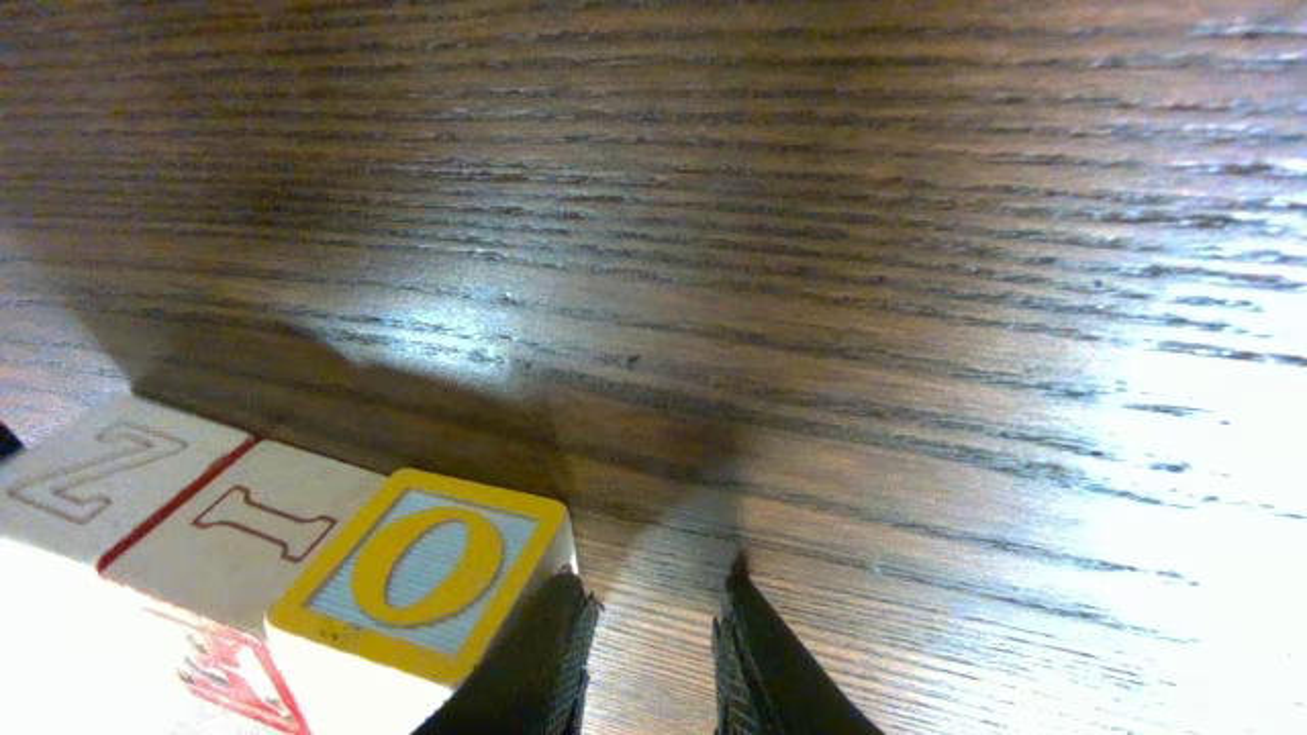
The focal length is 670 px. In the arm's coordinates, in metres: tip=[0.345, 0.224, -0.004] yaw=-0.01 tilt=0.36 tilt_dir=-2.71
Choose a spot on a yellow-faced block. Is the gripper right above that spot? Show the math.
Yellow-faced block: at (397, 605)
Spot straight below the gripper: (659, 576)
Error right in the image: about -0.025 m
Error up in the image: about 0.013 m (as if seen from straight overhead; perspective puts the point's pixel below the landing spot)
Image right, in the arm's axes = (cos(yaw), sin(yaw)) = (cos(-0.01), sin(-0.01)) = (1.000, -0.010)
Image up, in the arm's axes = (-sin(yaw), cos(yaw)) = (0.010, 1.000)
Move = error right * image right + error up * image up = -0.025 * (1.000, -0.010) + 0.013 * (0.010, 1.000) = (-0.025, 0.013) m
Target = tip + move = (0.345, 0.224) + (-0.025, 0.013) = (0.320, 0.237) m
Distance to move = sqrt((-0.025)^2 + 0.013^2) = 0.028 m
Lined up (within 0.02 m)? 0.028 >= 0.02, so no
